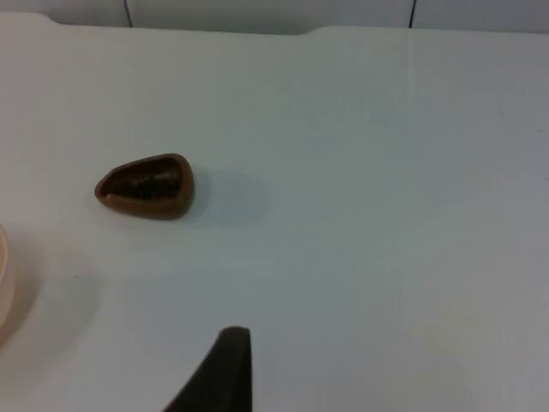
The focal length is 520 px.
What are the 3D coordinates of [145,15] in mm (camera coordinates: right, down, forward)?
(-183, -293, 752)

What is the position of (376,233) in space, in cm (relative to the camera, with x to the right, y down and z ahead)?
(9.6, 1.1, 48.9)

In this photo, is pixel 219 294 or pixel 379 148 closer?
pixel 219 294

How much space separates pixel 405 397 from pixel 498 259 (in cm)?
16.0

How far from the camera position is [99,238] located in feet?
1.63

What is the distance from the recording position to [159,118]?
608 mm

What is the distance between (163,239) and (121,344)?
0.355 feet

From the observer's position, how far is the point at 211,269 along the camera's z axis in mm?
468

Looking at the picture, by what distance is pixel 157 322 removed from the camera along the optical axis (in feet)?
1.43

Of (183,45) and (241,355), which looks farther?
(183,45)

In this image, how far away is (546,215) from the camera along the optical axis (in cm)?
49.7

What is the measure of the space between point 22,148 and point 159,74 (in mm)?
188

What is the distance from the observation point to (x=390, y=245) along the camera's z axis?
47.9 cm

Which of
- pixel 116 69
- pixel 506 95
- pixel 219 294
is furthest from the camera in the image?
pixel 116 69

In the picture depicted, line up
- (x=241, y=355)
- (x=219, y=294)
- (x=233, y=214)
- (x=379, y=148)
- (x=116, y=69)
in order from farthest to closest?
(x=116, y=69) > (x=379, y=148) > (x=233, y=214) > (x=219, y=294) > (x=241, y=355)

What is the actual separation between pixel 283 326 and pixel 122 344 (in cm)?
13.1

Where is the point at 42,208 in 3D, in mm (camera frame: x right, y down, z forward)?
(-229, -13, 523)

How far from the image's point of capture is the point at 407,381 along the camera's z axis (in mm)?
395

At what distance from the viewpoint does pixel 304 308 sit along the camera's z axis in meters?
0.44

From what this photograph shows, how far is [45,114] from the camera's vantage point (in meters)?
0.62

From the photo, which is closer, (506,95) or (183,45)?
(506,95)

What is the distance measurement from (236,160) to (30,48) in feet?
1.20

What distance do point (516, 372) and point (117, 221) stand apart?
1.213 feet
